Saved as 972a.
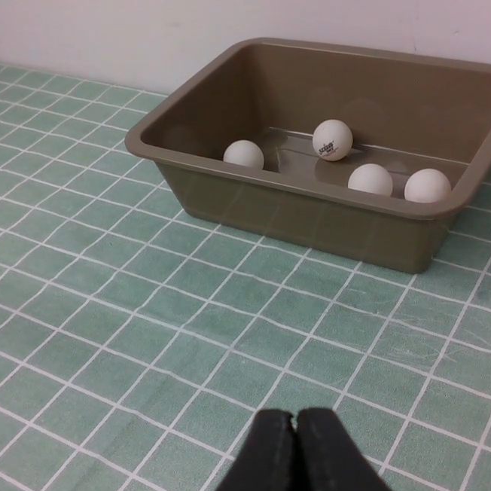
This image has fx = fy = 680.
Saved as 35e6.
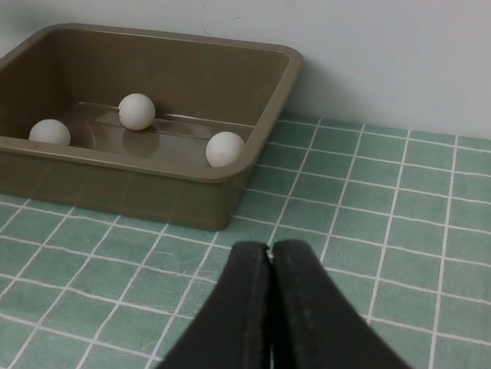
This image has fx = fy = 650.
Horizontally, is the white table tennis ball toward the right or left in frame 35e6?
left
